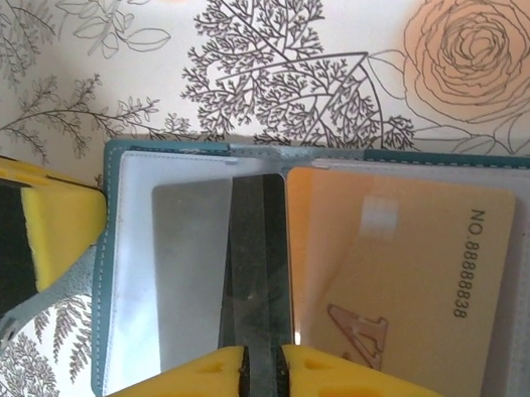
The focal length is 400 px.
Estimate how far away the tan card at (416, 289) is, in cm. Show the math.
Actual size ~ 4.9 cm
Opposite edges: (291, 266), (497, 305)
Size in the image = sqrt((497 - 291)**2 + (305 - 266)**2) = 210 px
Distance = focal length * actual size / size in the image = 400 * 4.9 / 210 = 9.3 cm
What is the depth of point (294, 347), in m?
0.09
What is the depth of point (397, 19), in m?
0.11
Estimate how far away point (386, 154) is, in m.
0.11
